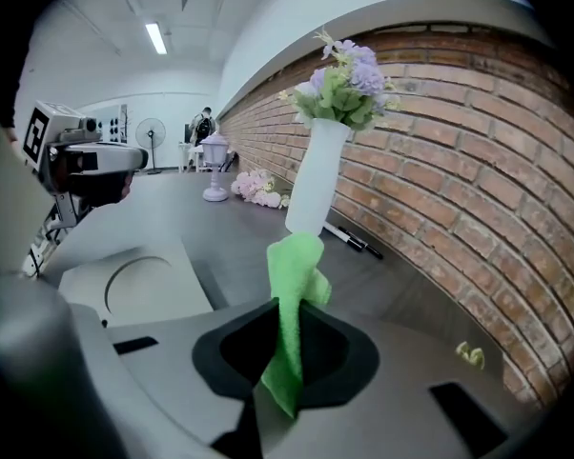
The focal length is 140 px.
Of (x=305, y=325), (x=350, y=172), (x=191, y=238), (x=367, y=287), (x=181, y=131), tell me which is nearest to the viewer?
(x=305, y=325)

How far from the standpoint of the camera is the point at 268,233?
307mm

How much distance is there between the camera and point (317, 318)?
0.076m

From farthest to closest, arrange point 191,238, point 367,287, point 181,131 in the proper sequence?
point 181,131, point 191,238, point 367,287

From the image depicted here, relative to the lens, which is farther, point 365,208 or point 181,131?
point 181,131

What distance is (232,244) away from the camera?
0.257 meters

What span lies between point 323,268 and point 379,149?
369 millimetres

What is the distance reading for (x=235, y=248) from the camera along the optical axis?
25.0 centimetres

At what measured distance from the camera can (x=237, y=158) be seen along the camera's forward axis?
1.625m

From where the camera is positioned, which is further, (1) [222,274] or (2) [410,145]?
(2) [410,145]

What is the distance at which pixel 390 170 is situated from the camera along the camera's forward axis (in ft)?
1.064

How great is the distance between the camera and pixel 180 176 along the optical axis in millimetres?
549

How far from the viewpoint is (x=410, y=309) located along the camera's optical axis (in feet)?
0.606

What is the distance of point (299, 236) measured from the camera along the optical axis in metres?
0.120

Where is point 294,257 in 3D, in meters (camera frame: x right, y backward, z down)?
(0.006, -0.111, 0.022)

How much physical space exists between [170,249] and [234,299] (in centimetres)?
10.2

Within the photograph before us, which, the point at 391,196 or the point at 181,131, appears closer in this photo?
the point at 391,196

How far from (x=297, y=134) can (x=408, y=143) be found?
50.9 cm

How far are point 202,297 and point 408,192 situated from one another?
0.451 m

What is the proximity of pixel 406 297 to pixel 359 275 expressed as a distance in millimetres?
103

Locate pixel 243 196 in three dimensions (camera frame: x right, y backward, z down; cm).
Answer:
(-13.8, -44.2, -10.4)

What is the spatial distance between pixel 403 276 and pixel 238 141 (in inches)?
76.39

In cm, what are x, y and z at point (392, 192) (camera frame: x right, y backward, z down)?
(28.4, -33.1, -9.9)
